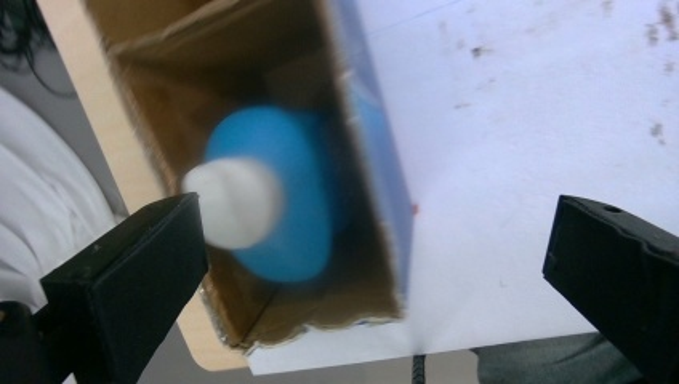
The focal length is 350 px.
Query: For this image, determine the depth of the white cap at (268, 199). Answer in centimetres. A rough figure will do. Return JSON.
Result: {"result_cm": 12}
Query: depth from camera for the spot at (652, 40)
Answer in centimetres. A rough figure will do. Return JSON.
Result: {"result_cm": 24}
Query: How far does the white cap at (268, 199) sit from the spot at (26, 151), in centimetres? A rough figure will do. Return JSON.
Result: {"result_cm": 145}
